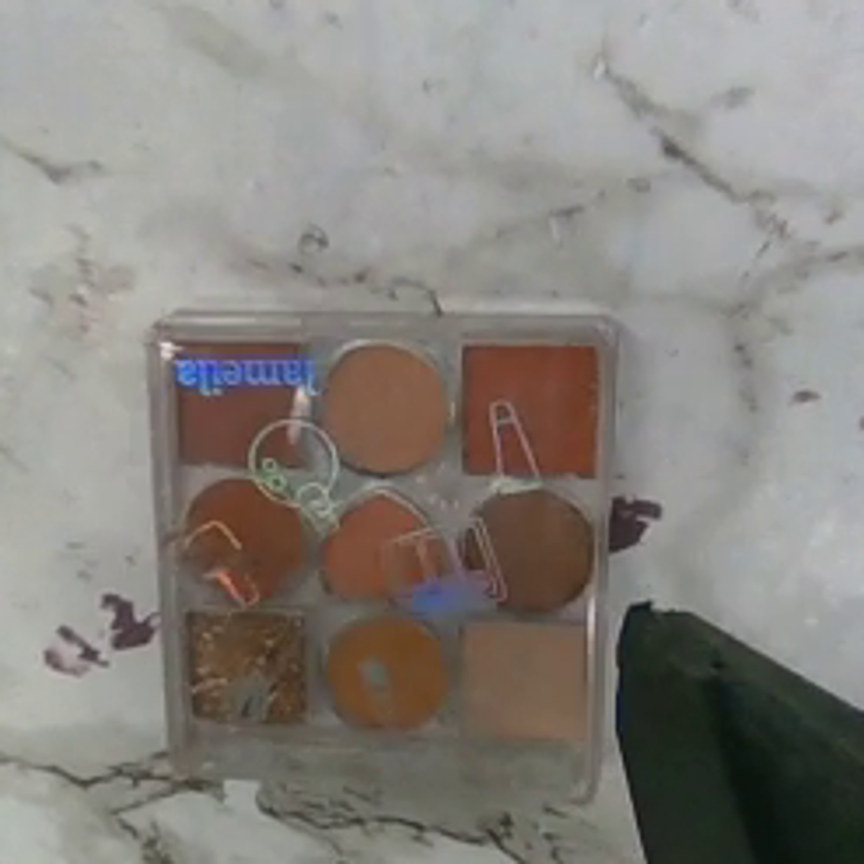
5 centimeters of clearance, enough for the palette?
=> no
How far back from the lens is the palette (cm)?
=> roughly 19.5 centimeters
